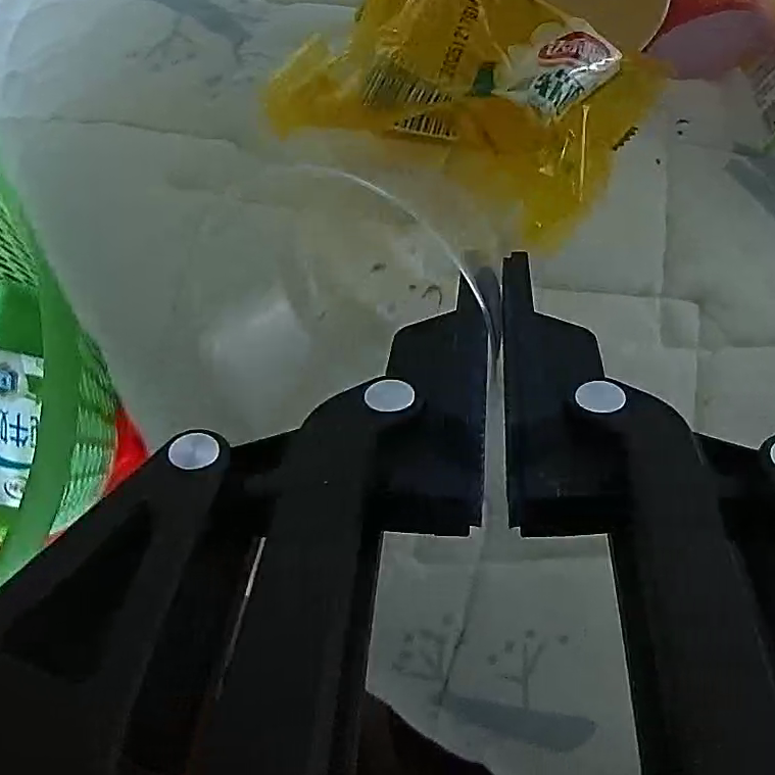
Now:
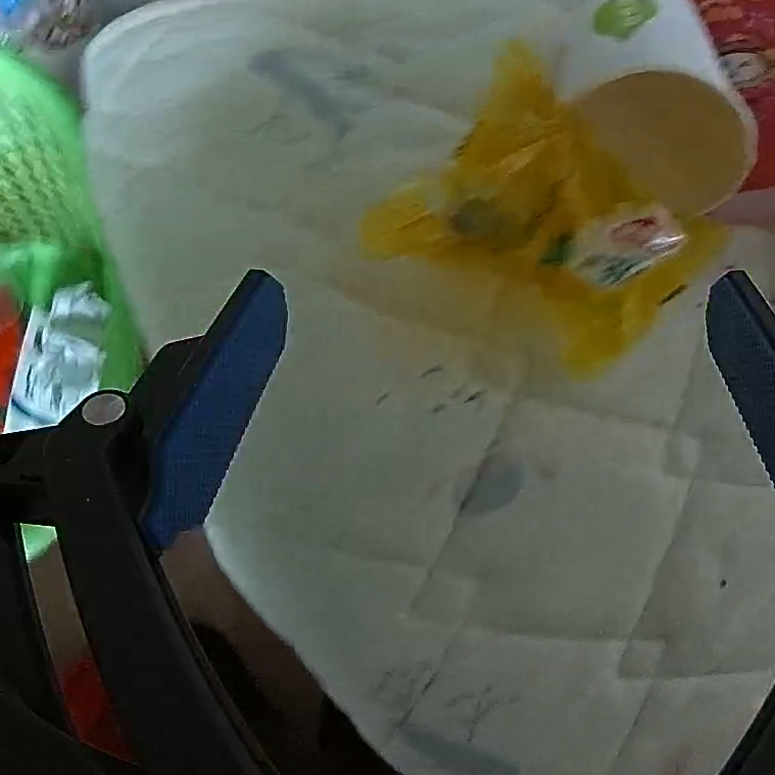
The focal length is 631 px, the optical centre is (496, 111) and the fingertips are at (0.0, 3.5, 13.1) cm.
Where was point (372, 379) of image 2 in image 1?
[314, 294]
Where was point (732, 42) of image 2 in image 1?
out of view
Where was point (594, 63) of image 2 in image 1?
out of view
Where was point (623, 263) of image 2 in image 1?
[557, 77]
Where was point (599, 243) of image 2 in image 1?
[527, 66]
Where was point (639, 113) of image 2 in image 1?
out of view
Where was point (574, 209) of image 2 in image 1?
[491, 41]
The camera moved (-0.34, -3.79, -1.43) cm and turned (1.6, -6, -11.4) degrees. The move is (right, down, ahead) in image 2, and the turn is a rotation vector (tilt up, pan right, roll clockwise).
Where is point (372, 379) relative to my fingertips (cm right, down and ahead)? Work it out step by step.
Same point in image 1: (314, 294)
Lens distortion: too large to triangulate
Depth by eye ≈ 17.6 cm
Right of the camera ≈ -3.8 cm
Down from the camera ≈ 8.1 cm
Offset = (right, down, depth) − fingertips = (-3.8, 8.1, 17.6) − (0.0, 3.5, 13.1) = (-3.8, 4.6, 4.5) cm
Between the fingers? no
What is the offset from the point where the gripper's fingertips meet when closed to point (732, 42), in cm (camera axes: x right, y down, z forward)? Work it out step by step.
Same point in image 1: out of view, so can't triangulate
Depth by eye ≈ 23.6 cm
Right of the camera ≈ 9.3 cm
Down from the camera ≈ -2.7 cm
Offset = (right, down, depth) − fingertips = (9.3, -2.7, 23.6) − (0.0, 3.5, 13.1) = (9.3, -6.2, 10.5) cm
Between the fingers? no
